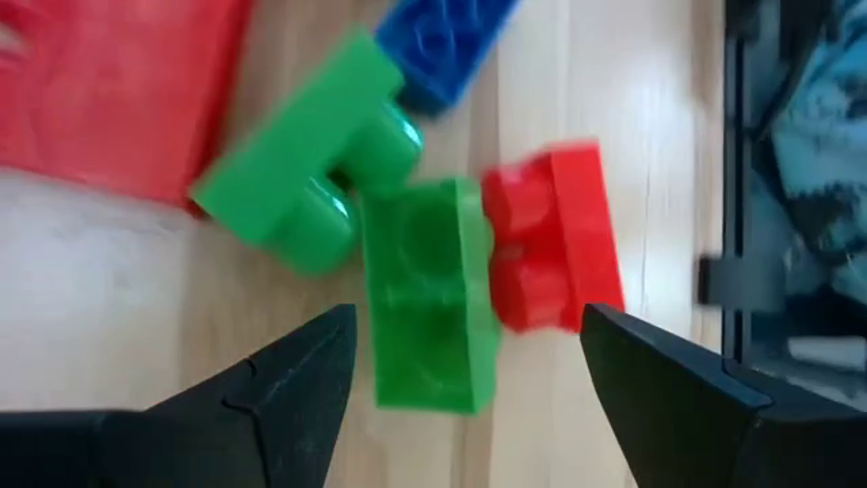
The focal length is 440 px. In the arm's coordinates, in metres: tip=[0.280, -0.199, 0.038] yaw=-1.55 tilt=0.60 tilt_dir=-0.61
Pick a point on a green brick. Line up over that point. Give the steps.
Green brick: at (435, 324)
Spot straight below the gripper: (466, 323)
Error right in the picture ≈ -0.006 m
Error up in the picture ≈ -0.001 m
Picture right, in the arm's axes = (cos(yaw), sin(yaw)) = (cos(-1.55), sin(-1.55)) = (0.021, -1.000)
Picture up, in the arm's axes = (-sin(yaw), cos(yaw)) = (1.000, 0.021)
Move = error right × picture right + error up × picture up = -0.006 × (0.021, -1.000) + (-0.001) × (1.000, 0.021) = (-0.001, 0.006) m
Goal = tip + move = (0.280, -0.199) + (-0.001, 0.006) = (0.279, -0.193) m
Distance to move = √((-0.001)² + 0.006²) = 0.006 m
Lined up already (within 0.02 m)? 0.006 < 0.02, so yes
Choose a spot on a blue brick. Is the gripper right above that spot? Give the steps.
Blue brick: at (438, 34)
Spot straight below the gripper: (466, 323)
Error right in the picture ≈ 0.000 m
Error up in the picture ≈ 0.091 m
Picture right, in the arm's axes = (cos(yaw), sin(yaw)) = (cos(-1.55), sin(-1.55)) = (0.021, -1.000)
Picture up, in the arm's axes = (-sin(yaw), cos(yaw)) = (1.000, 0.021)
Move = error right × picture right + error up × picture up = 0.000 × (0.021, -1.000) + 0.091 × (1.000, 0.021) = (0.091, 0.002) m
Goal = tip + move = (0.280, -0.199) + (0.091, 0.002) = (0.371, -0.197) m
Distance to move = √(0.091² + 0.002²) = 0.091 m
Lined up (within 0.02 m)? 0.091 ≥ 0.02, so no
